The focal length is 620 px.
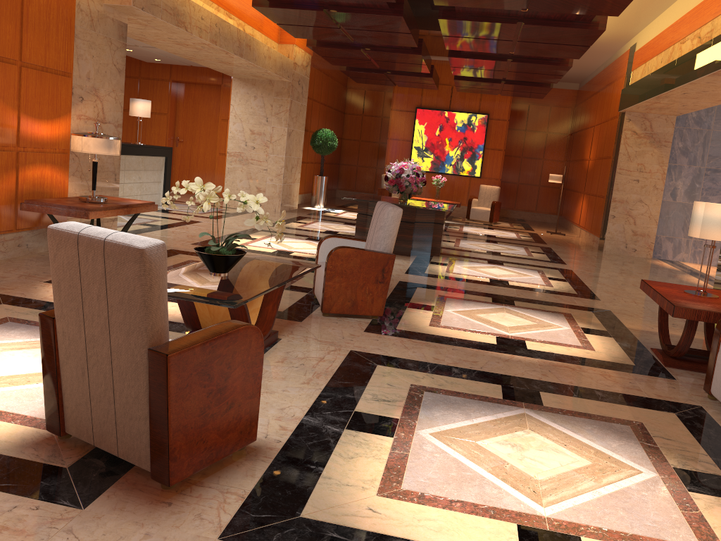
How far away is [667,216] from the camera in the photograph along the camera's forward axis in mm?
12086

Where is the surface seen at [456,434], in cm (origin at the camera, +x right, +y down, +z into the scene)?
(49, 96, 316)

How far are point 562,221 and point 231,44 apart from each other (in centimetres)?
1190

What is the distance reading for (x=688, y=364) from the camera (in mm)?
4816

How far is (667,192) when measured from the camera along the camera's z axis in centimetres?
1204

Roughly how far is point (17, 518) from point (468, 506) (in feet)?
5.41

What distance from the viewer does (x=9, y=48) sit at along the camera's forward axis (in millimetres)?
5708

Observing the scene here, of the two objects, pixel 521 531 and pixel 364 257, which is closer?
pixel 521 531

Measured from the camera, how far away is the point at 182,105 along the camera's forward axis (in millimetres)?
15256

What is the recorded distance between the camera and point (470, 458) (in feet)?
9.57

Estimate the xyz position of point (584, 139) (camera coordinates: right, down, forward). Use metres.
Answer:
(5.73, -2.71, 15.99)

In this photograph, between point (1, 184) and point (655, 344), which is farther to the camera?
point (1, 184)

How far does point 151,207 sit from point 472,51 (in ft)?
21.8

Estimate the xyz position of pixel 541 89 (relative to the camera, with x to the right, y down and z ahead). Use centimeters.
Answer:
(407, -351, 1400)

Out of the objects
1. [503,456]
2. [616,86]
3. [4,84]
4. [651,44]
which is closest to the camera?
[503,456]

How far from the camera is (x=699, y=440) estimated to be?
11.2 feet

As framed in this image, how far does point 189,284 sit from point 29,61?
3750 millimetres

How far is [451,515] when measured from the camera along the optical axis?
2422mm

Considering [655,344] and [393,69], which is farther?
[393,69]

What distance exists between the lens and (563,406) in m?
3.71

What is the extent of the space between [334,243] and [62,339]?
3.34m

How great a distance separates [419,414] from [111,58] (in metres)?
6.00

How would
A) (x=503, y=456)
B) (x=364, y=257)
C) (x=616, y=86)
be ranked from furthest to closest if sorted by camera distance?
(x=616, y=86)
(x=364, y=257)
(x=503, y=456)
